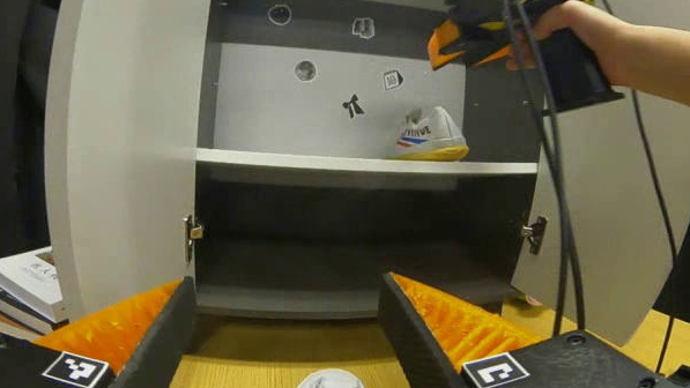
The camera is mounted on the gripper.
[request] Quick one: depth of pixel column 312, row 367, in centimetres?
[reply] 45.3 cm from the camera.
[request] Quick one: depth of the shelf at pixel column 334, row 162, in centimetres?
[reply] 39.9 cm from the camera.
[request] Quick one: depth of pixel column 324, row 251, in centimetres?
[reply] 61.0 cm from the camera.
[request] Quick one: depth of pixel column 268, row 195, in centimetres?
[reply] 63.7 cm from the camera.
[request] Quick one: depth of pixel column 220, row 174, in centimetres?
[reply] 60.6 cm from the camera.
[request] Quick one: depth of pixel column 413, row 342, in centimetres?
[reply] 11.9 cm from the camera.
